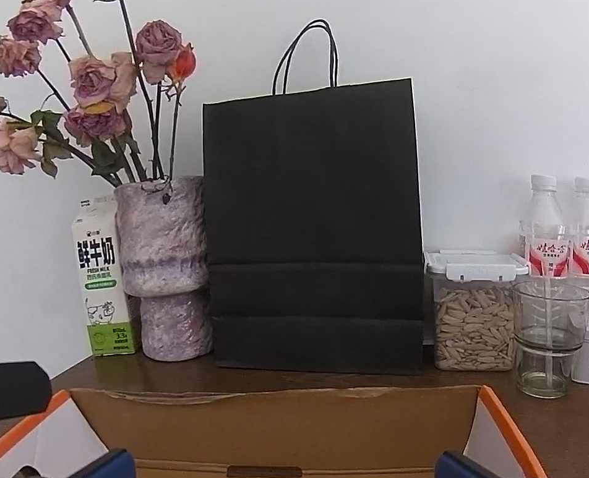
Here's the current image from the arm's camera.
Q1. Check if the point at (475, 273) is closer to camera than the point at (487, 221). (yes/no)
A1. Yes.

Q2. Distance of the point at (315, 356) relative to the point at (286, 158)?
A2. 9.1 inches.

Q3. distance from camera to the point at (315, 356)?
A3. 20.6 inches.

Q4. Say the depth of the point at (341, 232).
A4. 19.8 inches.

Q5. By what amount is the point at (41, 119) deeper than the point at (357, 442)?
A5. 9.2 inches.

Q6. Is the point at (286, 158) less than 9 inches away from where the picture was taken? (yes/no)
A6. No.

